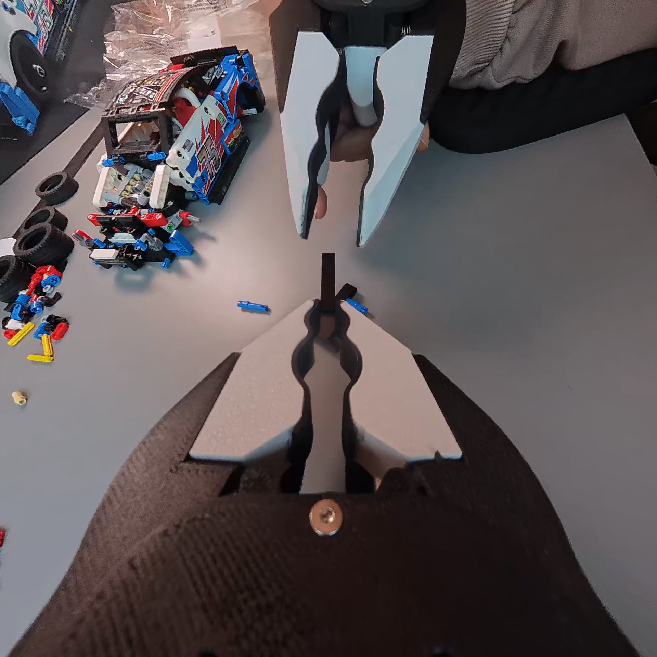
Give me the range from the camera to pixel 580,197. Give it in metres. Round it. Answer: 0.19
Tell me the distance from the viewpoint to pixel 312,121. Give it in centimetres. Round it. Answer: 14
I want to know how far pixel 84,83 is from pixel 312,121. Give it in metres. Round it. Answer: 0.54
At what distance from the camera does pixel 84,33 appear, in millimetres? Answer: 411
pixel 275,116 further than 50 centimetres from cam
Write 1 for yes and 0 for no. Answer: 0
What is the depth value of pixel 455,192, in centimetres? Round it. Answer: 22
